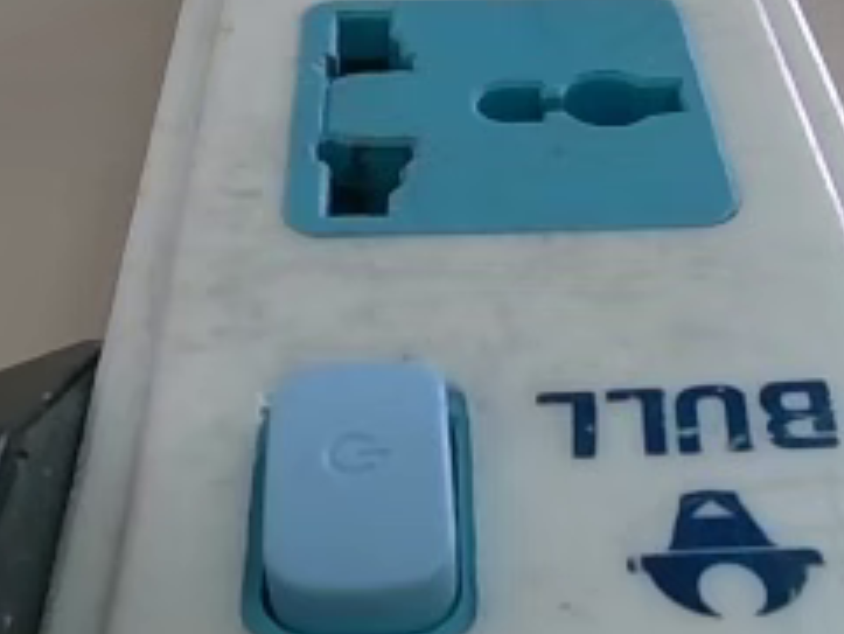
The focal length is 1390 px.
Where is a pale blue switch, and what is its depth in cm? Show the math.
Pixel: (355, 509)
Edges: (264, 502), (453, 502)
Span in the image = 453 - 264 = 189 px
Physical span ≈ 1.0 cm
Distance from the camera = focal length · physical span / span in the image = 1390 · 1.0 / 189 = 7.4 cm
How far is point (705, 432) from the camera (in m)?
0.081
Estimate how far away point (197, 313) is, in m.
0.092
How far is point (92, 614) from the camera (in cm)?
7.5
